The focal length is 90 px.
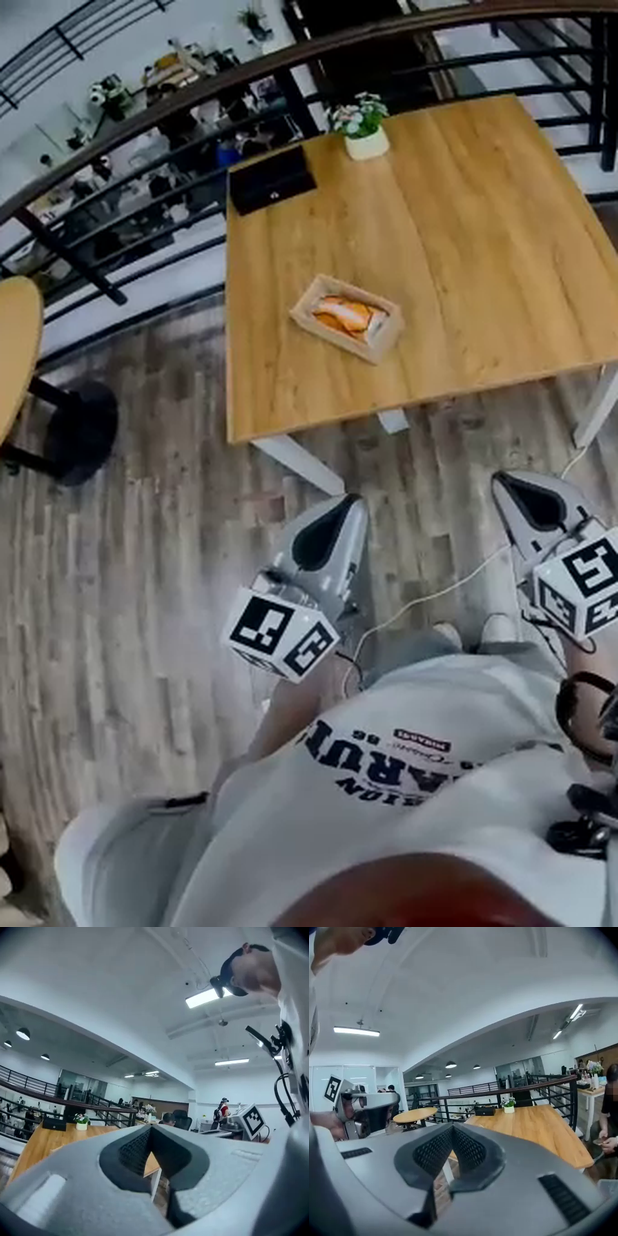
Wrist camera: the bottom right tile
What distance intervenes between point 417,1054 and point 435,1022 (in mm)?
1161

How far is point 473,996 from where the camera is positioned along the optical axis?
159.1cm

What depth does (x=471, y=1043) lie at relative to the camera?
500.2 cm

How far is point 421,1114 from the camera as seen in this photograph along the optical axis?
169.1 cm

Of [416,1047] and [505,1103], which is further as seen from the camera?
[416,1047]

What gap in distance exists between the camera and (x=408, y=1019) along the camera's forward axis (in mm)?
2377

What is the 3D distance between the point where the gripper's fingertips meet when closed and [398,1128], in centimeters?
370.7

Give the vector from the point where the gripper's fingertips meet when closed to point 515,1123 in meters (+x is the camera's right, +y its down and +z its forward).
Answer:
(0.517, 0.352, 0.669)

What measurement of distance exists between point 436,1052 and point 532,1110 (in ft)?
7.46

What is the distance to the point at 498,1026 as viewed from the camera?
1522 millimetres

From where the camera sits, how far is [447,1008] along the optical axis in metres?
1.96

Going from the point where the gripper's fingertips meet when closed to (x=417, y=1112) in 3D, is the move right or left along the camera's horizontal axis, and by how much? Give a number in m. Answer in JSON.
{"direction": "left", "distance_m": 1.014}

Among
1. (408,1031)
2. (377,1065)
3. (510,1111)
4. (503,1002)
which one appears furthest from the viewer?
(408,1031)

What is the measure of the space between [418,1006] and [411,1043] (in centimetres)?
134.9

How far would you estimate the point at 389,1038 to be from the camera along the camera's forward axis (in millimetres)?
2772

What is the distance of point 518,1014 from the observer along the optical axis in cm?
120.8

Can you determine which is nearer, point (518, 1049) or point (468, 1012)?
point (468, 1012)

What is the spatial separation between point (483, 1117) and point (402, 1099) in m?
3.27

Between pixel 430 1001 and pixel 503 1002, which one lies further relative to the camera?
pixel 430 1001

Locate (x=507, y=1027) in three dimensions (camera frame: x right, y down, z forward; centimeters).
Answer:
(215.8, -258.3, 385.7)

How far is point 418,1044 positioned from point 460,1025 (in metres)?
1.63

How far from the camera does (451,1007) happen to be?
1890 mm

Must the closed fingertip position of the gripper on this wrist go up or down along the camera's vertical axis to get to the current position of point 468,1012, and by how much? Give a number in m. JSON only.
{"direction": "up", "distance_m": 1.506}

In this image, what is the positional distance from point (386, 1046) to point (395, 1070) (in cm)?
105.4

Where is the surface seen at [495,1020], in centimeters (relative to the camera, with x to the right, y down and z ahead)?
(57.8, -107.4, 140.4)

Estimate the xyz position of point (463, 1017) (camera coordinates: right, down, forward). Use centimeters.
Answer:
(1.6, -138.6, 175.1)

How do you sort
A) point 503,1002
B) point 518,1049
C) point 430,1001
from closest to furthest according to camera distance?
point 503,1002
point 430,1001
point 518,1049
